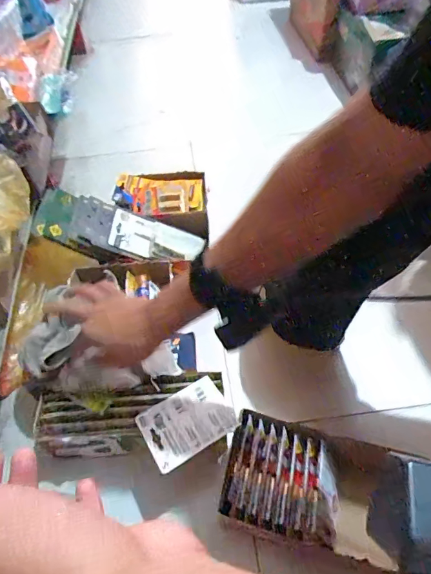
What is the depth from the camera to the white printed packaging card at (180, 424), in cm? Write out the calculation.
Opposite edges: (147, 447), (226, 401)
Physical span across the view ≈ 12.2 cm
Apparent span = √((226 − 147)² + (447 − 401)²) = 91 px
Focal length ≈ 410 px
Depth = focal length × physical span / apparent span = 410 × 12.2 / 91 = 55.0 cm
